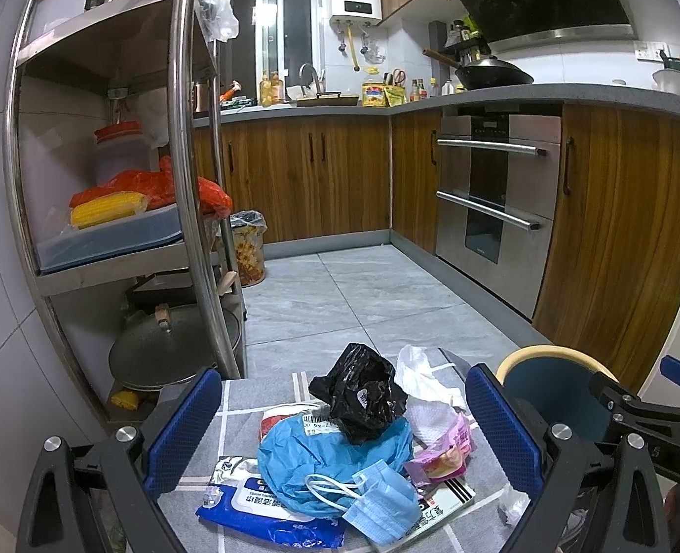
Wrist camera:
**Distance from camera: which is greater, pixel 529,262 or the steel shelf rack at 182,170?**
pixel 529,262

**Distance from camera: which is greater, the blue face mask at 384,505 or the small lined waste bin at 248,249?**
the small lined waste bin

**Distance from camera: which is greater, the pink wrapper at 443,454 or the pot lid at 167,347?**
the pot lid

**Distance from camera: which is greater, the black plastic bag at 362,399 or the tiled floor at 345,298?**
the tiled floor

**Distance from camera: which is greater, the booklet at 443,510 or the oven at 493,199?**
the oven

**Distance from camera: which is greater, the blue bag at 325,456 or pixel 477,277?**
pixel 477,277

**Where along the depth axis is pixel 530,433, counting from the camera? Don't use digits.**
six centimetres

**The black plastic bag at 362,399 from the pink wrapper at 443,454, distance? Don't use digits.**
eleven centimetres

